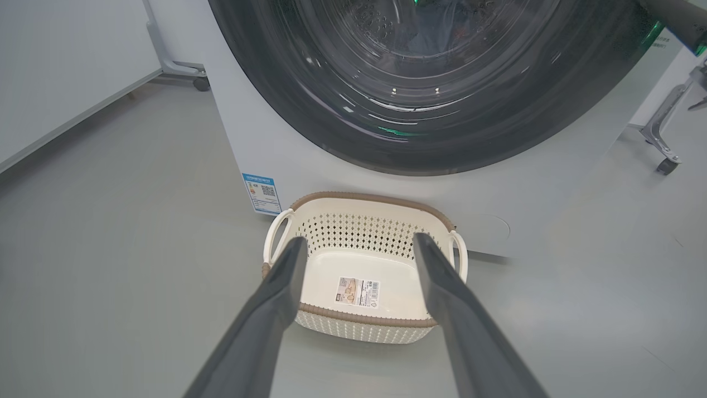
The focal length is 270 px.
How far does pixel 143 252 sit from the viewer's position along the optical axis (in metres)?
0.569

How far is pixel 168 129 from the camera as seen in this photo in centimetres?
90.5

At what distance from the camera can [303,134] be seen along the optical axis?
428 mm

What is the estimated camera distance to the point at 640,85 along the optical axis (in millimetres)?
313

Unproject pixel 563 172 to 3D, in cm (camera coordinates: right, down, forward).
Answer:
(32.0, -4.0, 40.9)

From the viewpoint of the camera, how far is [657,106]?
0.884 meters

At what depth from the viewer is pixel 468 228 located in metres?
0.533

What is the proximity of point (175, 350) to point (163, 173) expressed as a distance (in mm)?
504

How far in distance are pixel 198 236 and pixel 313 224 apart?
27.8 centimetres

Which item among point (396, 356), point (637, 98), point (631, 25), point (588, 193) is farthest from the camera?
point (588, 193)

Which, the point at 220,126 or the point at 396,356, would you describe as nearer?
the point at 396,356

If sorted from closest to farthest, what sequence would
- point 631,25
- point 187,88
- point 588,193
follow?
point 631,25, point 588,193, point 187,88

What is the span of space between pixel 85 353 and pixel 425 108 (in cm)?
67.2

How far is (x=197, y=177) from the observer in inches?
29.37

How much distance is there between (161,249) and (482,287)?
680mm

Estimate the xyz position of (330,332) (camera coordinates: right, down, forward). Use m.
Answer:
(-0.036, 0.215, 0.431)

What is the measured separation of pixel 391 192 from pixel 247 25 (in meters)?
0.332

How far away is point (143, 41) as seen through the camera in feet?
3.158

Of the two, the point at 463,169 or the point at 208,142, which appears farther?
the point at 208,142

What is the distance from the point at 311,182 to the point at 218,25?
28.0 cm

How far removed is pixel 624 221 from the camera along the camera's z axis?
705 millimetres

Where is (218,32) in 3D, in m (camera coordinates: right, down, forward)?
(-0.189, -0.234, 0.387)
